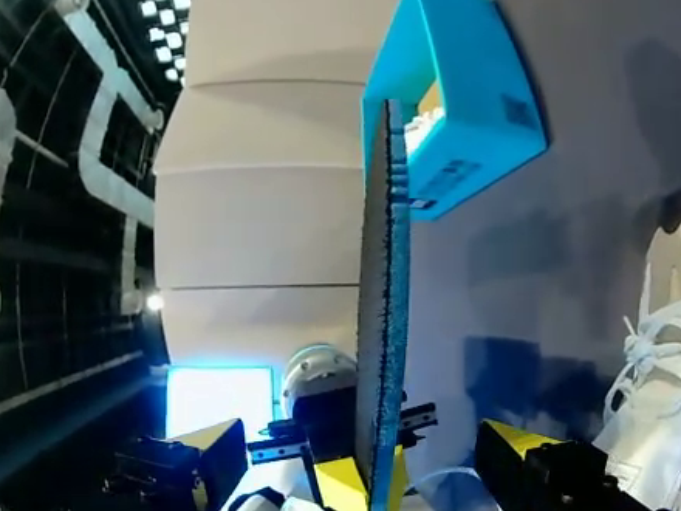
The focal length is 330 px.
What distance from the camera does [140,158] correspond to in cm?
539.8

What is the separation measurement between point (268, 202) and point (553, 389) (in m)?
1.674

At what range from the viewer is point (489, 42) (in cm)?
33.6

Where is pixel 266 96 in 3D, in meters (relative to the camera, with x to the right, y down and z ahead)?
(-0.484, -1.049, 1.922)

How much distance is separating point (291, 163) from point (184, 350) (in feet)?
4.163

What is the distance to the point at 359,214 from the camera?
185.2 cm

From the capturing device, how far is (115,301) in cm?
481.2

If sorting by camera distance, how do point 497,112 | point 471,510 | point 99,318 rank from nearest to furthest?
point 497,112 < point 471,510 < point 99,318

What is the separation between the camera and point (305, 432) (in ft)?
0.657

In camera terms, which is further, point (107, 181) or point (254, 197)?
point (107, 181)

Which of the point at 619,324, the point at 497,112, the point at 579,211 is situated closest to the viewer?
the point at 619,324

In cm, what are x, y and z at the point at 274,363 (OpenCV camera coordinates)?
(-40.3, 63.5, 185.5)

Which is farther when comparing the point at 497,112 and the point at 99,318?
the point at 99,318

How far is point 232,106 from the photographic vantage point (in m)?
1.863

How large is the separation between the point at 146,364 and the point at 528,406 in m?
6.574

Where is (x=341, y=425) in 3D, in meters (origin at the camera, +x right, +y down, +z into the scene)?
(-0.001, 0.117, 0.204)

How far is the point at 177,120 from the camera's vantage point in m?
1.783

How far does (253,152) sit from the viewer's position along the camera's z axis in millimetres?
1730

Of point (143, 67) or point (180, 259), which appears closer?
point (180, 259)

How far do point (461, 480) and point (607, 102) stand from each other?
618 mm

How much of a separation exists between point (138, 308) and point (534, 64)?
256.12 inches

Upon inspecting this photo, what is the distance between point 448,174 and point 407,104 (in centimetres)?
37.4

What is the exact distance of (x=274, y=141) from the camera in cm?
177.4
